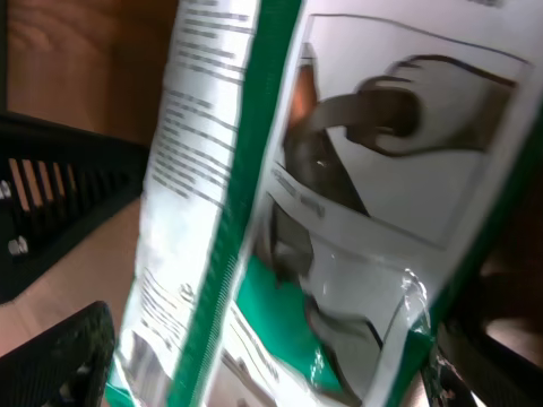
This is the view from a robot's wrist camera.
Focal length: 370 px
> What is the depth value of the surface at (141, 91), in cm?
17.7 cm
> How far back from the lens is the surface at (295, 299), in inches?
4.4 in
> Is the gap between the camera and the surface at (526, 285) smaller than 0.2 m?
Yes
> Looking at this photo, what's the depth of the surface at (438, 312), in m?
0.092 m
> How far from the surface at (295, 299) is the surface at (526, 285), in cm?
5.9 cm
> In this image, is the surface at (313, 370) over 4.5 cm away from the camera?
Yes
